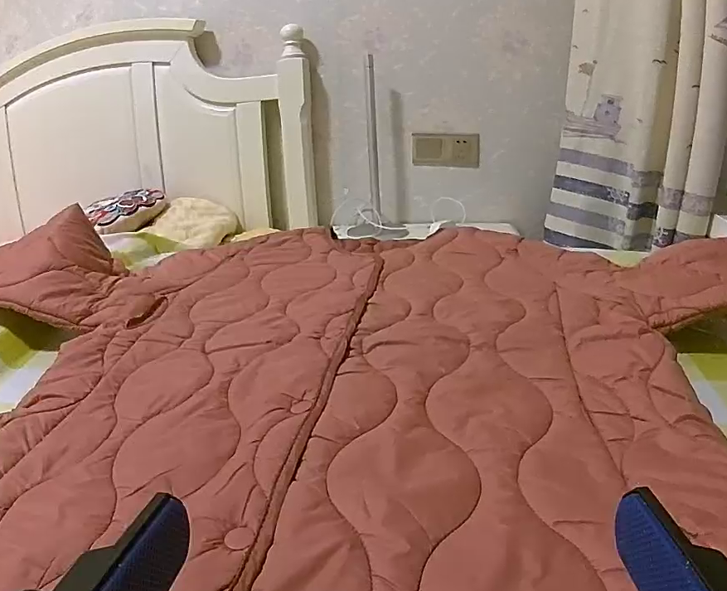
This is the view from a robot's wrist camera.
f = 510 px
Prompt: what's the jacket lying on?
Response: on the bed

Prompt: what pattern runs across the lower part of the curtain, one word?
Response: stripes

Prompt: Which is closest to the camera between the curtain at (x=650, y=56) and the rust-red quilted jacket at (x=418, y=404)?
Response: I'd say the rust-red quilted jacket.

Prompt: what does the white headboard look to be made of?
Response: It looks like white-painted wood.

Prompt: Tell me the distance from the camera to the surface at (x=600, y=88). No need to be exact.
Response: Roughly 36 inches from the viewpoint.

